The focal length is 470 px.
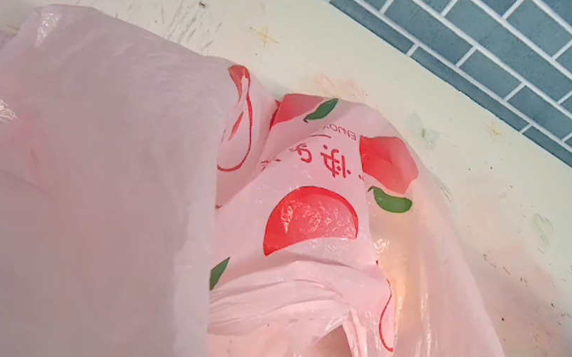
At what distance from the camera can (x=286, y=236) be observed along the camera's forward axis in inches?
9.88

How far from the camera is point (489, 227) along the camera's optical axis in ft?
1.593

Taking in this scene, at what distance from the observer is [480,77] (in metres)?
0.619

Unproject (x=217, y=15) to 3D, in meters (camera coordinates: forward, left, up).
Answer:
(0.456, 0.057, 0.135)

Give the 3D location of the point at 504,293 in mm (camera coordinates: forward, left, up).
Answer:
(440, -219, -109)

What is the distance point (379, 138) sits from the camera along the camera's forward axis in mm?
304

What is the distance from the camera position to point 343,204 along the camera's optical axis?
264 millimetres

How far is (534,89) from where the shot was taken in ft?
2.023

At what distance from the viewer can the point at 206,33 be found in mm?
438

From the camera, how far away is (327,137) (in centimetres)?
28.5

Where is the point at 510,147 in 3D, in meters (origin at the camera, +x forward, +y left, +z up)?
(0.601, -0.303, 0.037)

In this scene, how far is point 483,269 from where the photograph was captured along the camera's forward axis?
0.444 m
